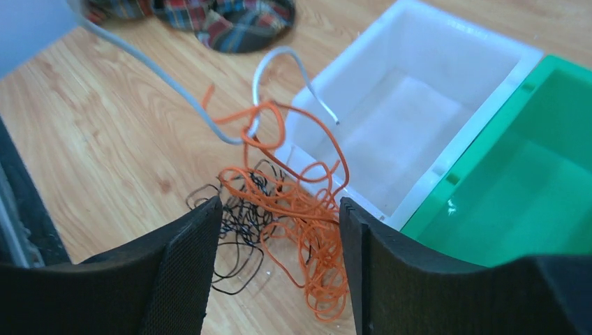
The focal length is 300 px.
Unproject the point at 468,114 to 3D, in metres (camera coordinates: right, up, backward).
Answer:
(0.168, 0.050, -0.287)

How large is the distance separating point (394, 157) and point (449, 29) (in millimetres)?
116

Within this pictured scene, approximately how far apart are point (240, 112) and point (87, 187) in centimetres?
19.0

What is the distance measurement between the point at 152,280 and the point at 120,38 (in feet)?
1.512

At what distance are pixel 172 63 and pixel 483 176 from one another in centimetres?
37.7

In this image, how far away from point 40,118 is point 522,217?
54.9cm

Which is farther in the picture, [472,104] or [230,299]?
[472,104]

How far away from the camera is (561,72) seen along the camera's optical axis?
0.672ft

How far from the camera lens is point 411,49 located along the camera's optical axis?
28.4 centimetres

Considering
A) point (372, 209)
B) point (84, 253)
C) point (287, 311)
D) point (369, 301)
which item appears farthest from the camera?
point (84, 253)

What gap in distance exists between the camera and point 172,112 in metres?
0.355

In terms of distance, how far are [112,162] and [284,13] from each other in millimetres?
269

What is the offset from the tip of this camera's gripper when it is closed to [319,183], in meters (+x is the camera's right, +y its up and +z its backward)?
(0.027, 0.005, -0.094)

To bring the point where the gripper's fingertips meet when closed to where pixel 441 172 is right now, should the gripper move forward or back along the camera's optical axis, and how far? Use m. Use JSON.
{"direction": "forward", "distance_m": 0.041}

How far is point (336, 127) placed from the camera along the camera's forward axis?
0.302 meters

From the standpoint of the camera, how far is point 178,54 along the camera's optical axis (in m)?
0.394

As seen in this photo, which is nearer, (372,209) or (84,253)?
(372,209)

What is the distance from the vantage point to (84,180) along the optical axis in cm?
33.6

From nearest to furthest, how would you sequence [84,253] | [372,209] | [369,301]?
[369,301] → [372,209] → [84,253]

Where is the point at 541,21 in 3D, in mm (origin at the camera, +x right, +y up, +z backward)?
(267, 155, -319)

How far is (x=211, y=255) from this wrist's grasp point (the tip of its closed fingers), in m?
0.041

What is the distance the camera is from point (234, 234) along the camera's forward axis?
10.98 inches

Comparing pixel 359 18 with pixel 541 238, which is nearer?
pixel 541 238

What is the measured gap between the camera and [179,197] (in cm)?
30.6

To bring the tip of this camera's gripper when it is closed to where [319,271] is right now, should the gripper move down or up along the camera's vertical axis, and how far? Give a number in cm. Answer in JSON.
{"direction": "down", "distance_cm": 7.0}

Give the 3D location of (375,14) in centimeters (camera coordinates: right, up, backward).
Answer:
(10.0, 18.6, -36.5)

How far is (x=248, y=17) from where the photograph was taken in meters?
0.365
